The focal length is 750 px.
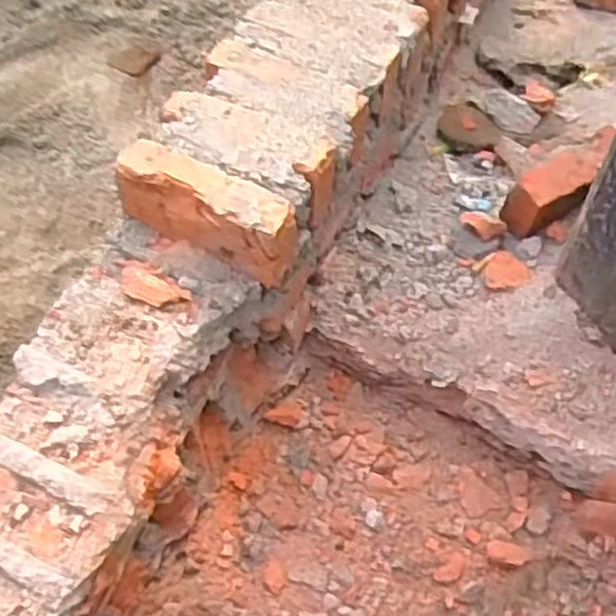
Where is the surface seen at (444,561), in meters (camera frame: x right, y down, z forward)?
(0.139, 0.258, 0.748)

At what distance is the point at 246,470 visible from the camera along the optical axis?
0.769m

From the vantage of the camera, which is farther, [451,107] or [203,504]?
[451,107]

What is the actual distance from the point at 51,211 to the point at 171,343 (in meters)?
0.364

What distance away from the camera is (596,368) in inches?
27.97

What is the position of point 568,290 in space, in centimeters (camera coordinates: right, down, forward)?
(25.6, -1.7, 73.1)

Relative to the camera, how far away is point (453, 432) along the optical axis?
31.74 inches

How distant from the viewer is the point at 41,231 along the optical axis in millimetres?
891

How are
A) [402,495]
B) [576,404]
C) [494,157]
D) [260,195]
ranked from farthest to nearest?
[494,157] → [402,495] → [576,404] → [260,195]

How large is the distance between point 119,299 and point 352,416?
296 millimetres

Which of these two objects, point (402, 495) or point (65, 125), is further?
point (65, 125)

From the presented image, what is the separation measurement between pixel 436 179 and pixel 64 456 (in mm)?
522

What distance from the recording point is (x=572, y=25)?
101.7 centimetres

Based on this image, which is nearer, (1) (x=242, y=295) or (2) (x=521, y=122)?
(1) (x=242, y=295)

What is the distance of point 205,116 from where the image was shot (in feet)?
2.175

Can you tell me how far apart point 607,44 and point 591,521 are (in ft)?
2.273

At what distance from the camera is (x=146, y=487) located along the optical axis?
609mm

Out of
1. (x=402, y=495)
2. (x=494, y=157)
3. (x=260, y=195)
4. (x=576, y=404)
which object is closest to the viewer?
(x=260, y=195)

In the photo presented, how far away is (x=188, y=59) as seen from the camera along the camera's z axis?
3.284ft

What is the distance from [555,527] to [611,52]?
60.6cm

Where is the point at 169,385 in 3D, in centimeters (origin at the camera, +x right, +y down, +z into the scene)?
(-11.7, 6.6, 63.7)

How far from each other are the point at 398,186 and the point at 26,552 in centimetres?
54.7

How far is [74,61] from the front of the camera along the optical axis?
98.6 cm
